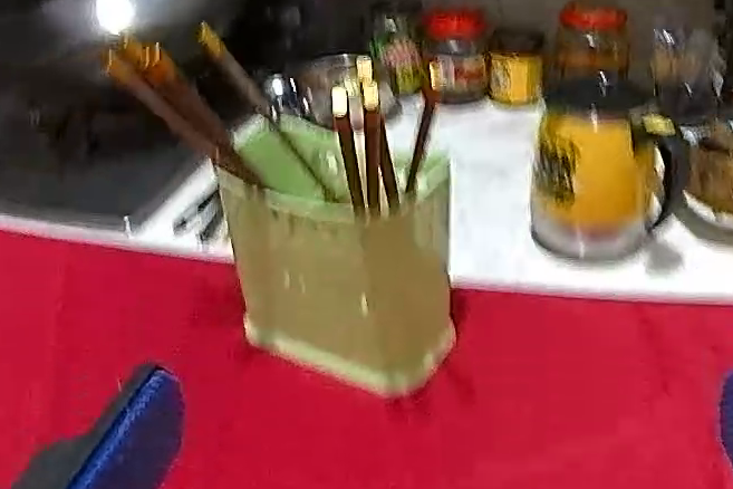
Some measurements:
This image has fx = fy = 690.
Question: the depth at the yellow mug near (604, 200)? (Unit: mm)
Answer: ~519 mm

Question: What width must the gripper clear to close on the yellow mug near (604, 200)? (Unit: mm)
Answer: ~118 mm

